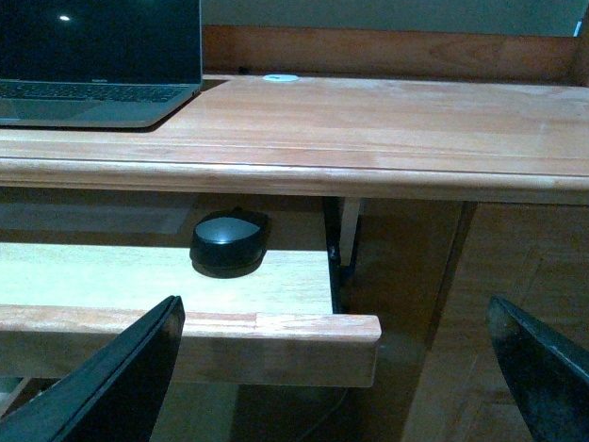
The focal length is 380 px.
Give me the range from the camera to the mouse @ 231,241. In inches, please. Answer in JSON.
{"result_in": 11.7}
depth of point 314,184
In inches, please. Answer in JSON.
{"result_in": 11.8}
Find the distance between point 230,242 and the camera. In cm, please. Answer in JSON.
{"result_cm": 29.6}
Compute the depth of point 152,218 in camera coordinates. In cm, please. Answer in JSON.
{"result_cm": 37.8}
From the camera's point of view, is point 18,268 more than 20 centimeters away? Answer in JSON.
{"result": true}
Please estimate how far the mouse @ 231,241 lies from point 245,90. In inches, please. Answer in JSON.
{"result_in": 13.3}
